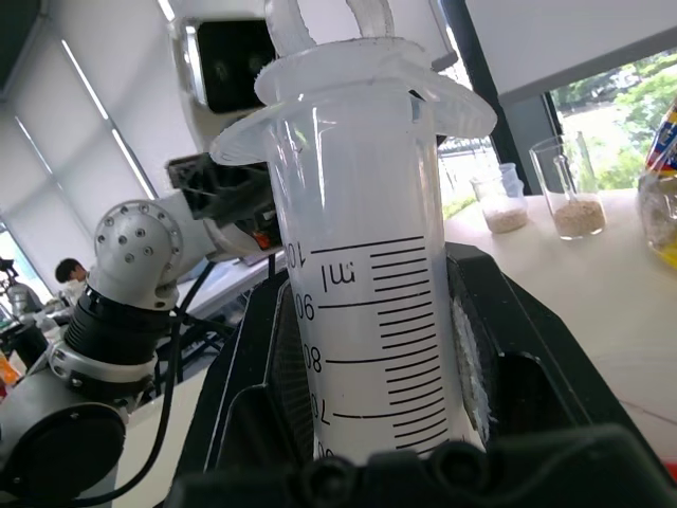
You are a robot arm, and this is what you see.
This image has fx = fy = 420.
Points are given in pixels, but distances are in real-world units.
- direct distance the spot at (x=342, y=295)–the spot at (x=267, y=93): 4.2 cm
- the spot at (x=388, y=62) camera distance: 7.4 cm
- the spot at (x=98, y=342)/the spot at (x=435, y=422) farther from lens: the spot at (x=98, y=342)
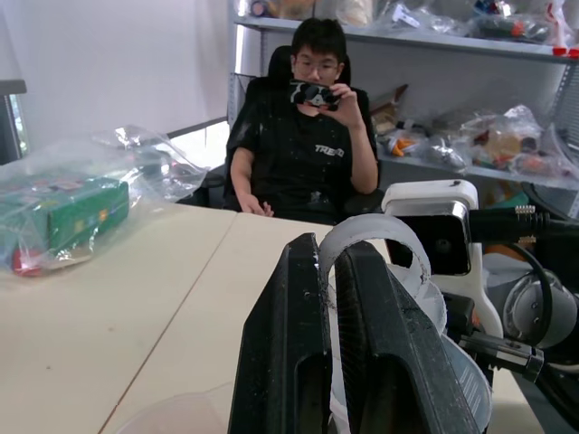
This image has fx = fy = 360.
- direct distance the spot at (x=481, y=212)–the spot at (x=91, y=168): 58.6 cm
- the spot at (x=417, y=217) camera distance: 17.3 cm
- the spot at (x=58, y=194)/the spot at (x=91, y=168) farther from lens: the spot at (x=91, y=168)
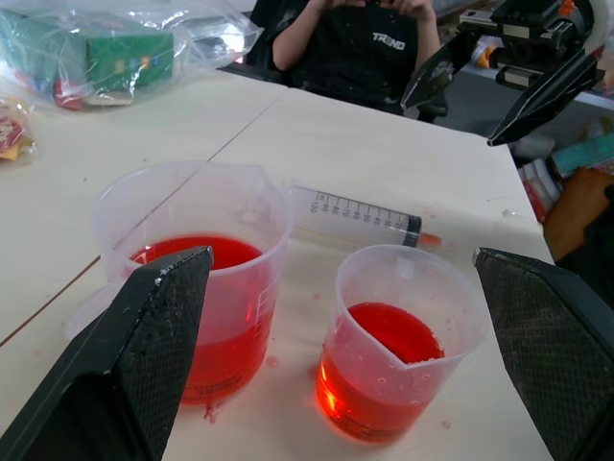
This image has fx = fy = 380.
- direct distance the spot at (x=554, y=107)–the spot at (x=187, y=231): 22.0 cm
- the spot at (x=187, y=231) camera distance: 23.2 cm
- the spot at (x=554, y=107)/the spot at (x=105, y=43) farther from lens: the spot at (x=105, y=43)
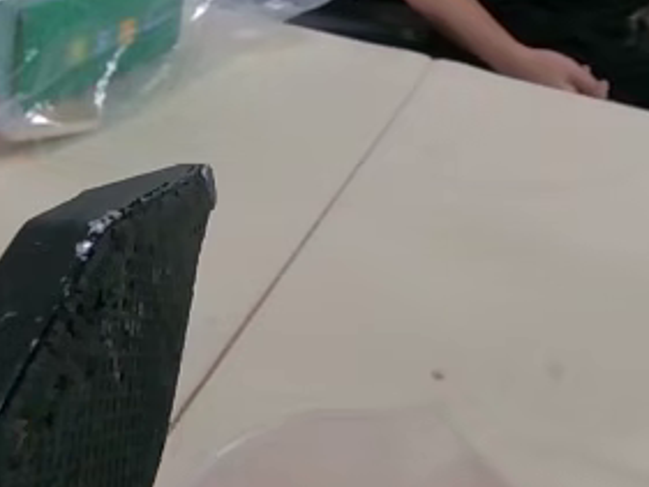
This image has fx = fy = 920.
- direct distance the spot at (x=132, y=77)–the spot at (x=123, y=148): 7.6 cm
- the spot at (x=132, y=77) camera distance: 60.5 cm
- the spot at (x=403, y=197)/the spot at (x=8, y=285) farther from lens: the spot at (x=403, y=197)
